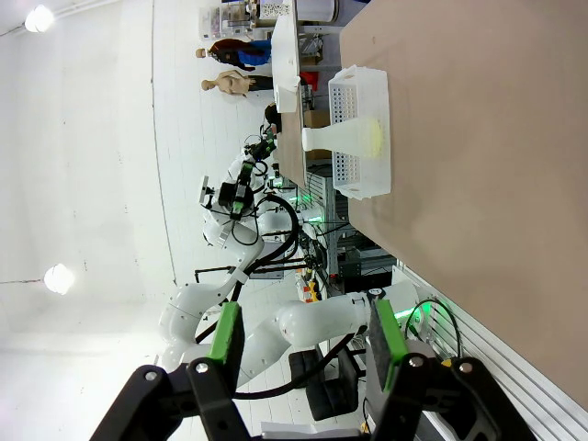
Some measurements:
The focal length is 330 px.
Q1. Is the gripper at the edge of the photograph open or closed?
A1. The gripper is open.

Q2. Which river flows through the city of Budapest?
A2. The Danube flows through Budapest.

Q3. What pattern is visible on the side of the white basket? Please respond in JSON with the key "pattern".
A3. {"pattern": "grid of small holes"}

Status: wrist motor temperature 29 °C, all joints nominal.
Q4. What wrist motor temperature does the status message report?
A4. 29 °C

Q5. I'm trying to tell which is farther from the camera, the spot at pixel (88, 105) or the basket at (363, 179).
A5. The spot at pixel (88, 105).

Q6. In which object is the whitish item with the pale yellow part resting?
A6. In the white basket

